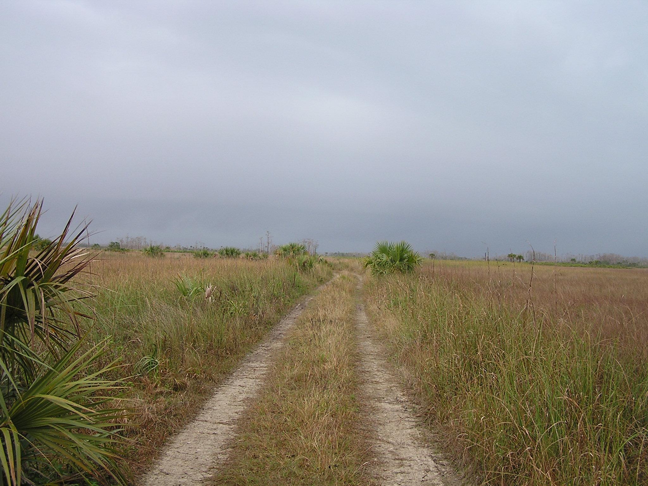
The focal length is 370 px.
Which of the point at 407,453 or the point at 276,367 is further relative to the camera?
the point at 276,367

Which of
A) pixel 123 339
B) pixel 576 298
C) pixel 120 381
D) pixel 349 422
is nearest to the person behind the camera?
pixel 120 381

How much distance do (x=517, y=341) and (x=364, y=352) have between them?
3643 mm

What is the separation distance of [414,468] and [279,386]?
8.28 feet

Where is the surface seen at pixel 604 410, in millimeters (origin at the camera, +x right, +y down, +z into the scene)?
(2471, 1477, 3307)

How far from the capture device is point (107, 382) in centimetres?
279

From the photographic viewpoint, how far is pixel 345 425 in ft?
14.4

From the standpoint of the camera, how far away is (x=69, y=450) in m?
2.43

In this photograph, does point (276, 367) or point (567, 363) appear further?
point (276, 367)

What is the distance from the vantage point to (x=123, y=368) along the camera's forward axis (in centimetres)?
531

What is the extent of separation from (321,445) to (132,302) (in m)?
6.09

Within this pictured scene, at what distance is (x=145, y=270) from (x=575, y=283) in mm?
14847

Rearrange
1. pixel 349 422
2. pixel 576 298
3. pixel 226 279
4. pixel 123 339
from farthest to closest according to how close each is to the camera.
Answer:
1. pixel 226 279
2. pixel 576 298
3. pixel 123 339
4. pixel 349 422

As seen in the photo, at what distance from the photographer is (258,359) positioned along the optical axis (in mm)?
7234

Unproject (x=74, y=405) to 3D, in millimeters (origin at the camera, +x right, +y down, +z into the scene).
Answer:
(-1572, 1022, 2359)

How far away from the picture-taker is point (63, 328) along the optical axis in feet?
9.20

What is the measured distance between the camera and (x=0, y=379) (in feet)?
8.68

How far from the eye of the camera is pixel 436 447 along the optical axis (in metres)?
4.04

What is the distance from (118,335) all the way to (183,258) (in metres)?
14.1

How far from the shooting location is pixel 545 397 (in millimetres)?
3521

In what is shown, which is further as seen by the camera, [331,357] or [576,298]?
[576,298]

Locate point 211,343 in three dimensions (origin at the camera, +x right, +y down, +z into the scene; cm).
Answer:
(-213, 191, 709)

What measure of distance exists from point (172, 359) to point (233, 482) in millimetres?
2987
